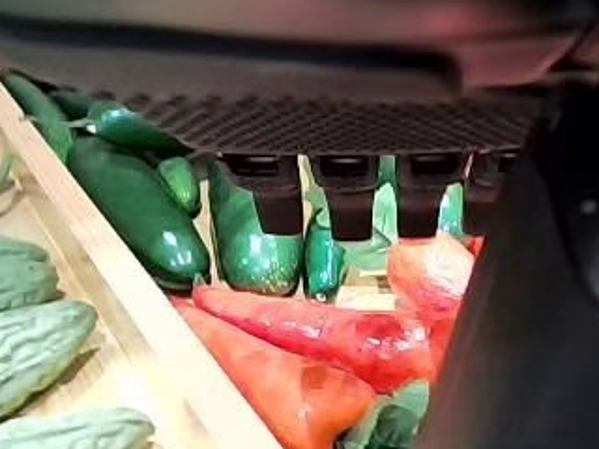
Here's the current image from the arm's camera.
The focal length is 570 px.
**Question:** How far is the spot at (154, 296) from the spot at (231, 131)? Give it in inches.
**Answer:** 7.1 in.

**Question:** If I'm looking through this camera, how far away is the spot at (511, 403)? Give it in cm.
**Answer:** 5.9 cm.

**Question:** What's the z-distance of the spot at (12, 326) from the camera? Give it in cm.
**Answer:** 24.0 cm.

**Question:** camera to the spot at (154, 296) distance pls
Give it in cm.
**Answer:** 25.1 cm.

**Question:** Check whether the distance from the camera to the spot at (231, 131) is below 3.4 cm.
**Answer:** No.

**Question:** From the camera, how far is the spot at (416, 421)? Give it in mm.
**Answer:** 161 mm.

